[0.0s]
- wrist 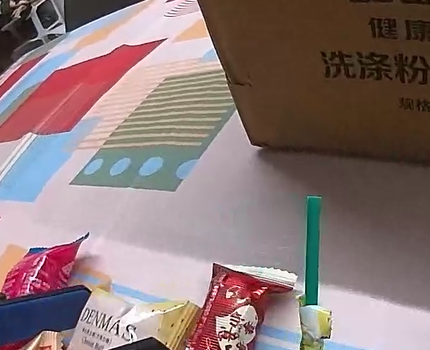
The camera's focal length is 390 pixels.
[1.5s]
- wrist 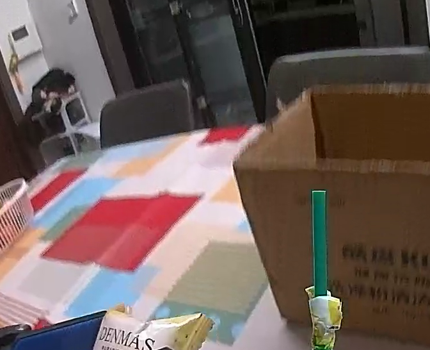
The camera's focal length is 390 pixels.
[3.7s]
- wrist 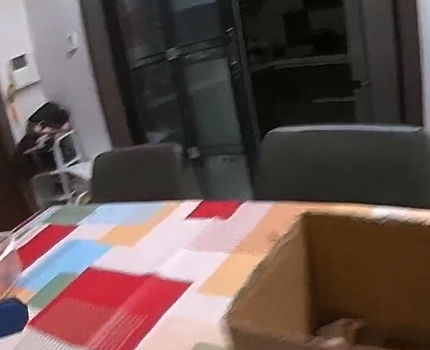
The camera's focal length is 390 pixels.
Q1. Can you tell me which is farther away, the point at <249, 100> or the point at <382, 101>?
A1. The point at <249, 100>.

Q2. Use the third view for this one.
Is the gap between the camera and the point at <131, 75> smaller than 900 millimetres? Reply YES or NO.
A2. NO.

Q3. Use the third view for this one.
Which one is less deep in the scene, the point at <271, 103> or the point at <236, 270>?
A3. The point at <236, 270>.

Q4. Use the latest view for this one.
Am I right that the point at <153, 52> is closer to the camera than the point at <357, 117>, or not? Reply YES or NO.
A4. NO.

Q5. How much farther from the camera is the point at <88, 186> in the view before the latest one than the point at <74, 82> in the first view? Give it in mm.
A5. 342 millimetres.

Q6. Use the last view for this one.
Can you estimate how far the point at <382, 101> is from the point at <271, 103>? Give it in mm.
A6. Roughly 706 millimetres.

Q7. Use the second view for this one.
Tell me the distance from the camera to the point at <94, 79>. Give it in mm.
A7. Roughly 2146 millimetres.

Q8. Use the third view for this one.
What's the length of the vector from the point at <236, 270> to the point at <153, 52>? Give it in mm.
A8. Roughly 1574 millimetres.

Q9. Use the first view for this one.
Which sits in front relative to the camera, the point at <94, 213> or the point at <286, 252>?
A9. The point at <286, 252>.

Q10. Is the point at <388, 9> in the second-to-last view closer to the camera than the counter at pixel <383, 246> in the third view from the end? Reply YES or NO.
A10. NO.

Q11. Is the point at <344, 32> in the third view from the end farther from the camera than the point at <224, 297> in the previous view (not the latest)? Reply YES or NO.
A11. NO.

